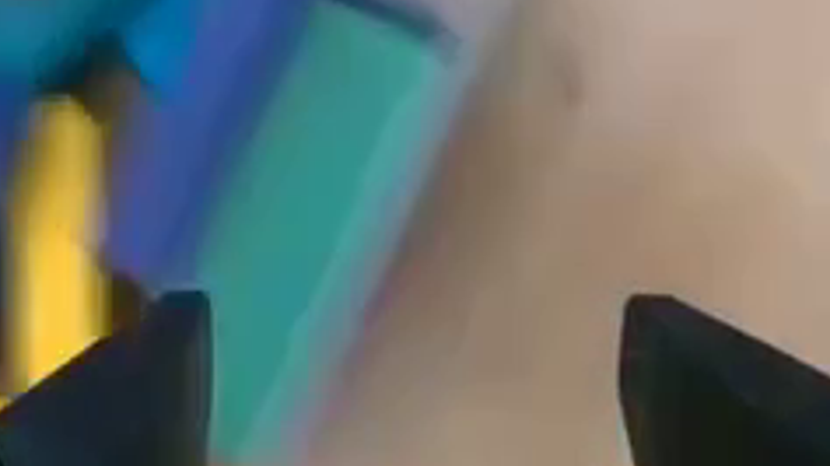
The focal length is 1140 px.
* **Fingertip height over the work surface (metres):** 0.091
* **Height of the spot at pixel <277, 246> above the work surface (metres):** 0.032
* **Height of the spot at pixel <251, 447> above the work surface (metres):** 0.032
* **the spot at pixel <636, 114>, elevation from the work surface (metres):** 0.000
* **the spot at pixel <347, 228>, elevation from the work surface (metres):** 0.031
